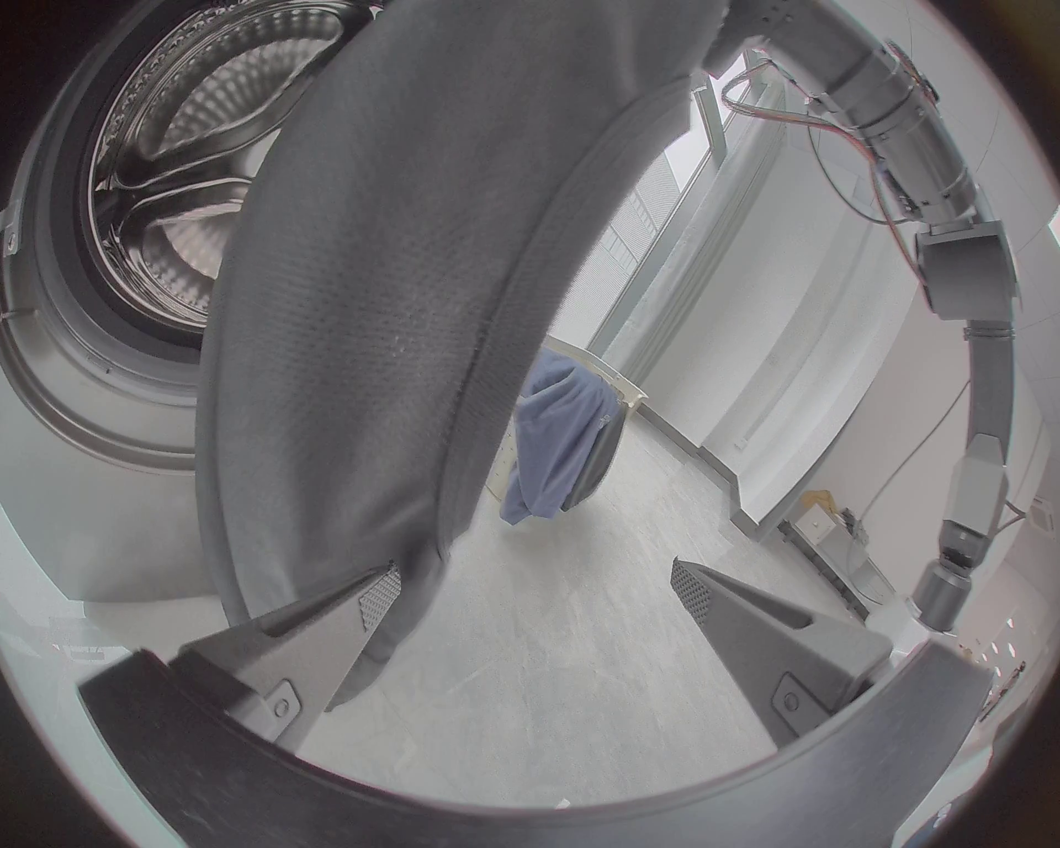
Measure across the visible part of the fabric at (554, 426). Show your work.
Physical span ≈ 32.6 cm
Opposite edges: (501, 516), (588, 370)
Apparent span = √((588 - 501)² + (516 - 370)²) = 170 px
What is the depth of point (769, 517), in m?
1.221
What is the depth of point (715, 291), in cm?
183.2
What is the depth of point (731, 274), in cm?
173.8
